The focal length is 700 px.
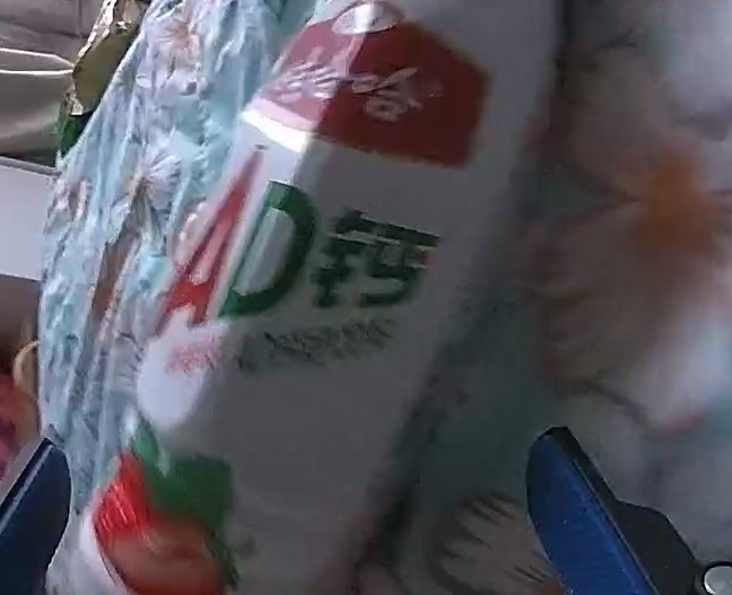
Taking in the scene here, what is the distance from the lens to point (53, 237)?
1.450ft

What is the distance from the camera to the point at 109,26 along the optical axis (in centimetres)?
38.8

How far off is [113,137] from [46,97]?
1143 millimetres

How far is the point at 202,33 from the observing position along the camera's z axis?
0.28 meters

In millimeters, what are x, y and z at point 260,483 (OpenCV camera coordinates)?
(-18, 32, 118)

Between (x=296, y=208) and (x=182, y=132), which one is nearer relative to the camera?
(x=296, y=208)

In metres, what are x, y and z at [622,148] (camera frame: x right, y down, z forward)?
(0.050, -0.028, 0.127)

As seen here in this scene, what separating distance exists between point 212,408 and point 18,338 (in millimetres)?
1209

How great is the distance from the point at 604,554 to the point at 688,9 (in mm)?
99

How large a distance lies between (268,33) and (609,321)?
0.554 ft

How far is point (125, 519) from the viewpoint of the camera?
0.386 feet

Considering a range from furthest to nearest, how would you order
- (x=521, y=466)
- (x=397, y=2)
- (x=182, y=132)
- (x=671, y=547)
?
(x=182, y=132) → (x=521, y=466) → (x=397, y=2) → (x=671, y=547)

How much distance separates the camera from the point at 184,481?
4.53 inches

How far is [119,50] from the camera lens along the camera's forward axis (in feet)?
1.27

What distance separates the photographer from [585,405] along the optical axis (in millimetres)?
126

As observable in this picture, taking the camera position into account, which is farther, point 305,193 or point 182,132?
point 182,132

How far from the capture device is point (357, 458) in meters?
0.12

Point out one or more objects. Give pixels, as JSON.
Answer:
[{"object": "bottle", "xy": [332, 221]}]
